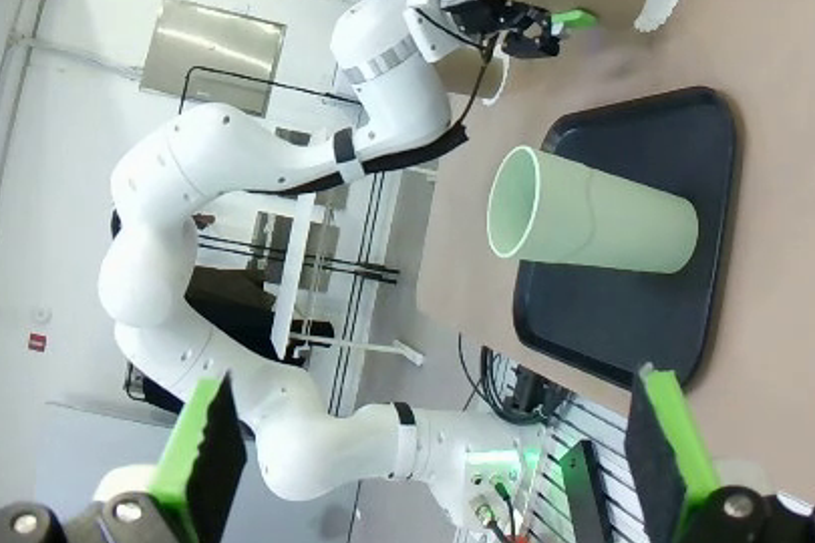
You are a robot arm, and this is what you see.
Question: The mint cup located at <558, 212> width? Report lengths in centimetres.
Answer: 7.3cm wide.

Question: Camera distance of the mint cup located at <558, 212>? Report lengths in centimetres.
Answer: Around 51.0cm.

